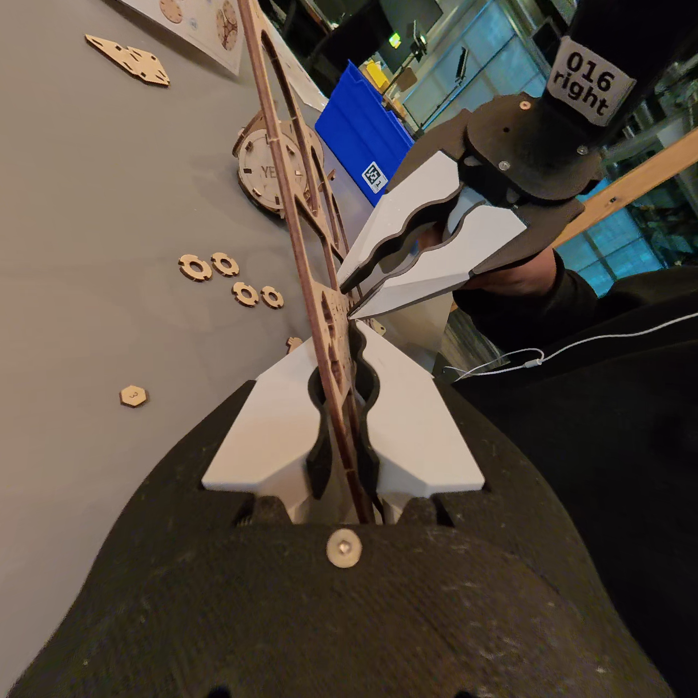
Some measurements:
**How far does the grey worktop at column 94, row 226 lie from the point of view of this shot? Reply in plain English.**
5.5 in.

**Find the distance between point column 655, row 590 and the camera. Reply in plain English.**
Maybe 5.2 in.

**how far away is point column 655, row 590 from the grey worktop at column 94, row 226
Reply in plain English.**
I'd say 12.1 in.

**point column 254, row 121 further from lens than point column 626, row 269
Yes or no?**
No

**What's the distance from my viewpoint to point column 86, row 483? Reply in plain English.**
The depth is 3.7 in.

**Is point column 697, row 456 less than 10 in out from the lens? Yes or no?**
Yes

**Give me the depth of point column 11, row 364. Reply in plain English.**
Depth: 3.8 in.

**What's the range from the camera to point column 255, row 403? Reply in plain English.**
I'd say 3.3 in.

